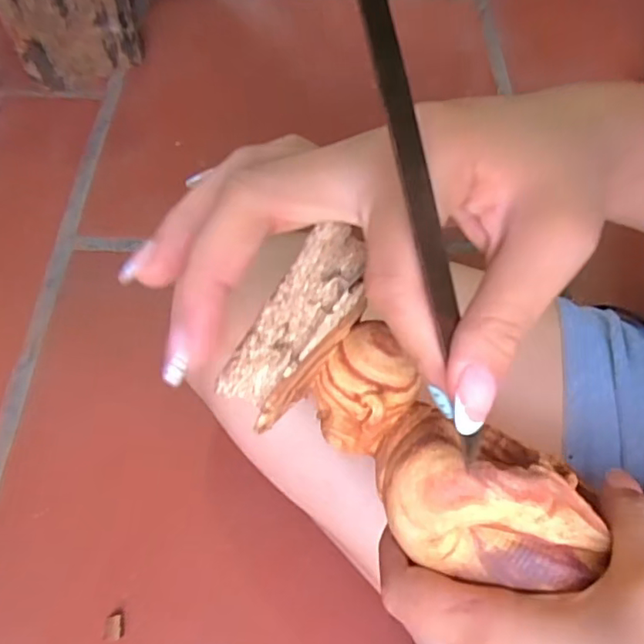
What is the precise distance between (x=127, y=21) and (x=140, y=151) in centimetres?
18.7

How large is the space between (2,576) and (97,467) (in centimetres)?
9.8

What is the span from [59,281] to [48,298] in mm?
22

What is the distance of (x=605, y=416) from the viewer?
31.8 centimetres

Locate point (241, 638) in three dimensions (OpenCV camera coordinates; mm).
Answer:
(-56, 225, 396)

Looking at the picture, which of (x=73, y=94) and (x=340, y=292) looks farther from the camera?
(x=73, y=94)

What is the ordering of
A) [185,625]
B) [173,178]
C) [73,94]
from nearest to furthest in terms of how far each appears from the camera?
[185,625] → [173,178] → [73,94]

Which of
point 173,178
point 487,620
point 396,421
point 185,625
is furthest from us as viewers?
point 173,178

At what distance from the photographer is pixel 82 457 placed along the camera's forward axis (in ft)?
1.562

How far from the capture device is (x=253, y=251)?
15.8 cm

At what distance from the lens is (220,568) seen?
1.394ft

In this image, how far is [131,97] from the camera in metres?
0.751

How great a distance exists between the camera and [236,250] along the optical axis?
15.5 centimetres

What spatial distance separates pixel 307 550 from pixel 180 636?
106 mm

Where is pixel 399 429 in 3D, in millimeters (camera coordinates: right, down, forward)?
(29, 41, 210)

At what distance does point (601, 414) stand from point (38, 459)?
435mm

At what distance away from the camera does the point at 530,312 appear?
155mm

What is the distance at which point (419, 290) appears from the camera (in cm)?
15.3

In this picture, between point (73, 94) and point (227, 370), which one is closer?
point (227, 370)

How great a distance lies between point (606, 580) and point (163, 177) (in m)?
0.620

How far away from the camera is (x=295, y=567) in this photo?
419 mm

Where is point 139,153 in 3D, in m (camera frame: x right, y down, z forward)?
(-0.217, -0.202, 0.694)

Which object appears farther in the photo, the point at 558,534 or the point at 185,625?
the point at 185,625
